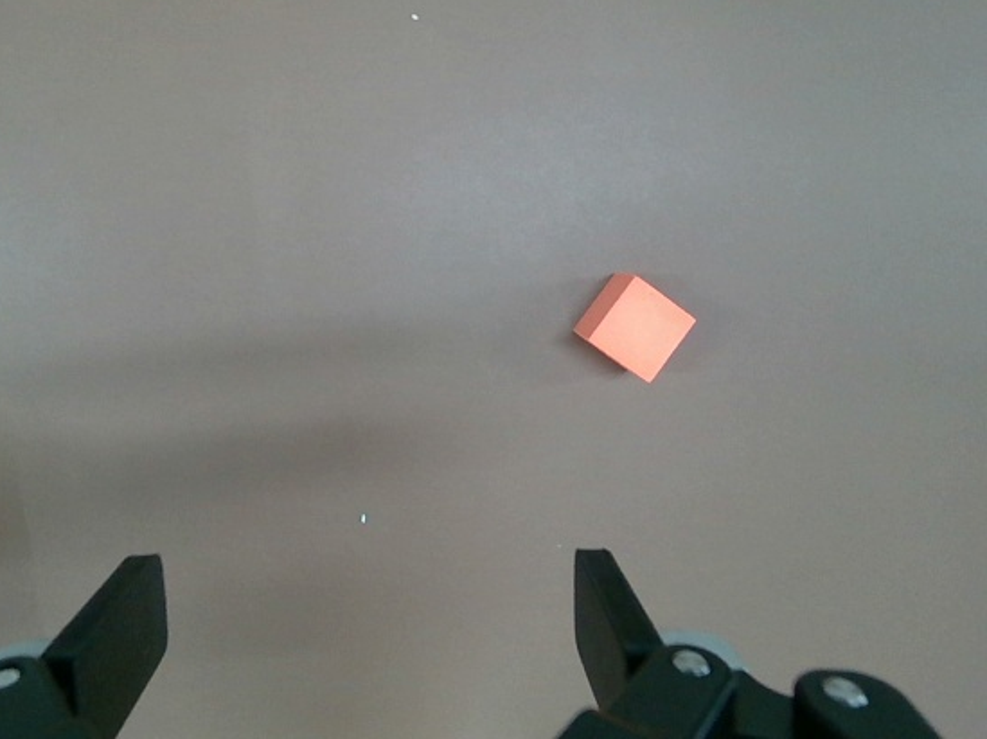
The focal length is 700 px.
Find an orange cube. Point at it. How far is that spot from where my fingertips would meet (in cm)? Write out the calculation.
Where the fingertips would meet: at (370, 563), depth ~ 16.4 cm
Orange cube: at (635, 326), depth ~ 53.1 cm
Ahead = object depth - fingertip depth = 53.1 - 16.4 = 36.7 cm
Right of the fingertips ~ 17.8 cm
Down from the fingertips ~ -4.8 cm
Total distance = sqrt(ahead**2 + right**2 + down**2) = sqrt(36.7**2 + 17.8**2 + (-4.8)**2) = 41.1 cm
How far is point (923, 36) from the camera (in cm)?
56.4
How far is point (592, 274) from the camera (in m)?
0.588
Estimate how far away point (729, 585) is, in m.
0.608
